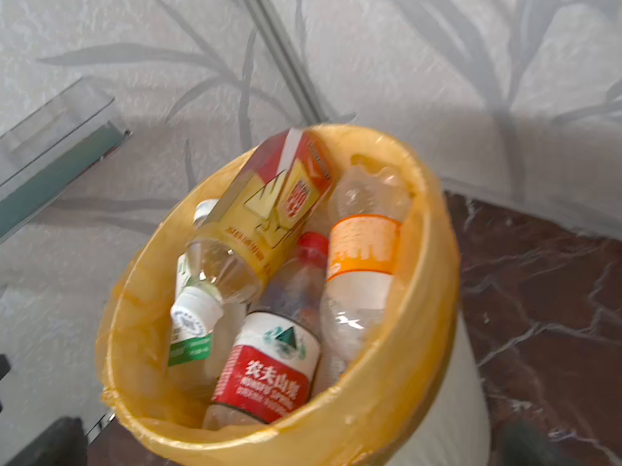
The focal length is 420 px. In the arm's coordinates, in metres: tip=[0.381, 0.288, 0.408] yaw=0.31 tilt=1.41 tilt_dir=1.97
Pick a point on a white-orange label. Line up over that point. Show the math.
White-orange label: pixel (364, 237)
Going straight down, the gripper lands: below the image
Gap right in the image ≈ 0.009 m
Gap up in the image ≈ 0.161 m
Image right, in the arm's axes = (cos(yaw), sin(yaw)) = (cos(0.31), sin(0.31)) = (0.952, 0.305)
Image up, in the arm's axes = (-sin(yaw), cos(yaw)) = (-0.305, 0.952)
Move = gap right · image right + gap up · image up = 0.009 · (0.952, 0.305) + 0.161 · (-0.305, 0.952) = (-0.041, 0.156) m
New position = tip + move = (0.381, 0.288) + (-0.041, 0.156) = (0.340, 0.444) m
Distance to move = √((-0.041)² + 0.156²) = 0.161 m
Lined up to begin with (within 0.02 m)? 0.161 ≥ 0.02, so no
